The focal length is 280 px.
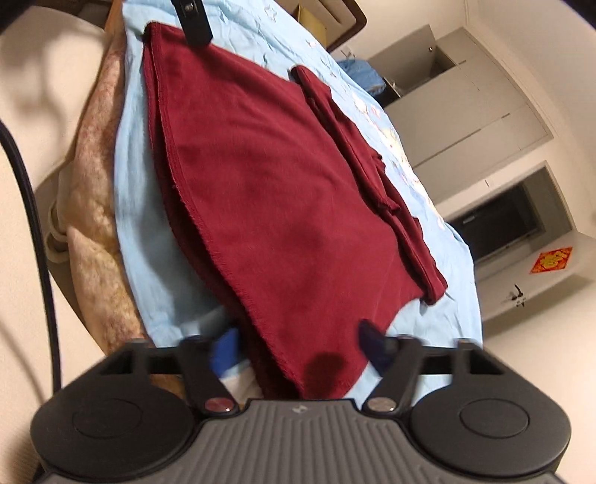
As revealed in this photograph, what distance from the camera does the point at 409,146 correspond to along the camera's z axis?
280.2 cm

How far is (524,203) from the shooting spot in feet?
10.624

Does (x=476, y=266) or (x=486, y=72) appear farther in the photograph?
(x=476, y=266)

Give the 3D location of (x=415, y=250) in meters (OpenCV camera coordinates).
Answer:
(0.174, -0.013, 0.397)

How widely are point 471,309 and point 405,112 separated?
285.5 cm

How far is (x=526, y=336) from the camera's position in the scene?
1726 mm

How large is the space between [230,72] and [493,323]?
3.058 m

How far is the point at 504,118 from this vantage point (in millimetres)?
2169

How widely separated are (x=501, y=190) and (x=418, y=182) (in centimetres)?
177.4

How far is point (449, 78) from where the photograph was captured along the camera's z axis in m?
2.402

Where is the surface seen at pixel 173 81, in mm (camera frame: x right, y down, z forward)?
(-109, -152, 181)

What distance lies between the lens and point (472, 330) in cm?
62.0

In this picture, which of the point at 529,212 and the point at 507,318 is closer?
the point at 507,318

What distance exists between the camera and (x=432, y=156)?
2694 mm

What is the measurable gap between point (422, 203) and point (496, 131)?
7.883ft

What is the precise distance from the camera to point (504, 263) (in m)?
3.314

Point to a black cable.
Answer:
(33, 223)

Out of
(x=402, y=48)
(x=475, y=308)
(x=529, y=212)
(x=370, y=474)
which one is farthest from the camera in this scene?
(x=529, y=212)
